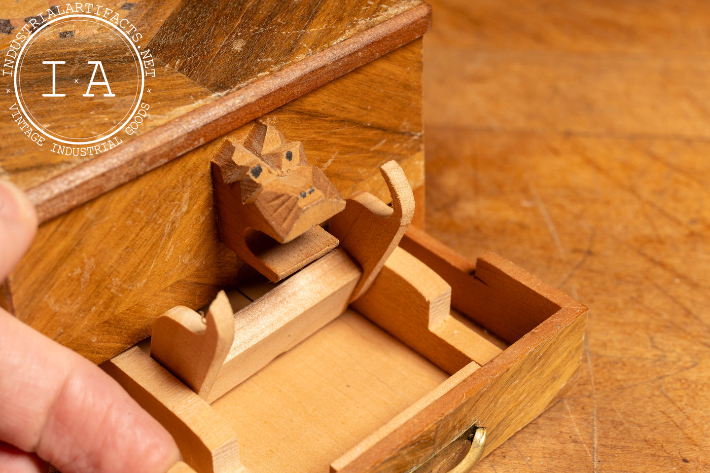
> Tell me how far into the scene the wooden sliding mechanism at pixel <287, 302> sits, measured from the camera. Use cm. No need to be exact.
25 centimetres.
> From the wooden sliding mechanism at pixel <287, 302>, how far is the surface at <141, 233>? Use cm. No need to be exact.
4 centimetres.
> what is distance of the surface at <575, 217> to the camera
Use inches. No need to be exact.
13 inches.
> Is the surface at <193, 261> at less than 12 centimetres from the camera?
No.
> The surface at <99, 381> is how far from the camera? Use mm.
228 millimetres.
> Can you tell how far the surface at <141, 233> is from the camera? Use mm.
236 millimetres.
